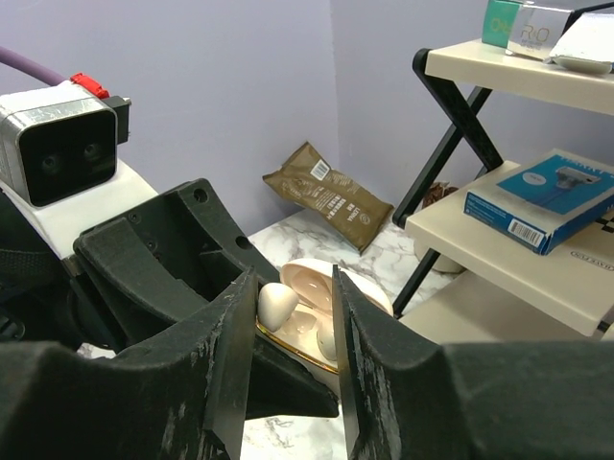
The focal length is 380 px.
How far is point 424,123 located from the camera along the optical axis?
2.453ft

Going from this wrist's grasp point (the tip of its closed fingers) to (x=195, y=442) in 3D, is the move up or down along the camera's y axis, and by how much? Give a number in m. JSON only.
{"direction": "down", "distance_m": 0.021}

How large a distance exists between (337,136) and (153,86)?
46.6cm

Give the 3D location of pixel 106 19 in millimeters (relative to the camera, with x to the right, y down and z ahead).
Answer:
(-311, -326, 571)

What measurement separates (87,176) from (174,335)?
0.406ft

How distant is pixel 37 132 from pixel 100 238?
46mm

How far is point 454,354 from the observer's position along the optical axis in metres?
0.034

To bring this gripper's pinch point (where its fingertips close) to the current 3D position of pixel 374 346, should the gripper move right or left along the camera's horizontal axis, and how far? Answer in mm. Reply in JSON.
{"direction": "right", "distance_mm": 19}

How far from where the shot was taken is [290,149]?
89.2 cm

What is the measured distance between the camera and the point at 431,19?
0.646m

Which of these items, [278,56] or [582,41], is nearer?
[582,41]

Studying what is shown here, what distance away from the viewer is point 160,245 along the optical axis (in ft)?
0.569

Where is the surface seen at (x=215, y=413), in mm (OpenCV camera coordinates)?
(-22, 42, 86)

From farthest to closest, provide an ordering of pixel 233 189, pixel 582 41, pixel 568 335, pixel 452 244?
pixel 233 189 > pixel 568 335 > pixel 452 244 > pixel 582 41

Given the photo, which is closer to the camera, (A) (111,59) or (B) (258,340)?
(B) (258,340)

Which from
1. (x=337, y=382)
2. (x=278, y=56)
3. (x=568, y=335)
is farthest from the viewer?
(x=278, y=56)

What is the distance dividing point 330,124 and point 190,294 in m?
0.837

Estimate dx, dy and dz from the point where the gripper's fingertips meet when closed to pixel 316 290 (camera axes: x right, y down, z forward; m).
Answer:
(0.009, 0.005, 0.012)

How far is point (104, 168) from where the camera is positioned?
0.585 feet

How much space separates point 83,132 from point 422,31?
2.189 feet

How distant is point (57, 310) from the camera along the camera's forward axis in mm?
219

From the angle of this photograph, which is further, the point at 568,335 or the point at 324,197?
the point at 324,197

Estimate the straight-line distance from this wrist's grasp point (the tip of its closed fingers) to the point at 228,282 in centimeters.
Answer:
4.5

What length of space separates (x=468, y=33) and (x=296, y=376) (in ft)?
2.127

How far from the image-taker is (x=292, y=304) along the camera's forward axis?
0.517ft

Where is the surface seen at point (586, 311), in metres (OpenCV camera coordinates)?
(0.260, 0.075, 0.349)

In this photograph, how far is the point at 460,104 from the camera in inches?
18.06
